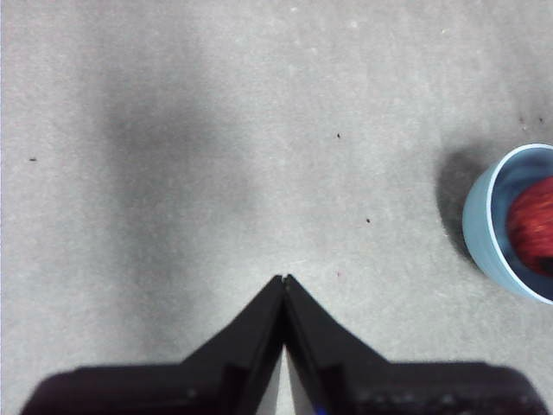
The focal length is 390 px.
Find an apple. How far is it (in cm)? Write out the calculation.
Position in the image: (531, 225)
Edges: (529, 187), (529, 268)
Size in pixels = 268 - 187 = 81 px
Actual size ≈ 6.4 cm
Distance = focal length * actual size / size in pixels = 390 * 6.4 / 81 = 30.8 cm
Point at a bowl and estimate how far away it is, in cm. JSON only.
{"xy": [488, 225], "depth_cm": 26.9}
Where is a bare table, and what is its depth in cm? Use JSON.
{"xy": [217, 130], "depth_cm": 29.0}
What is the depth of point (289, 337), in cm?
11.0
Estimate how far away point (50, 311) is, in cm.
23.8
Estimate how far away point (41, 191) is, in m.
0.251
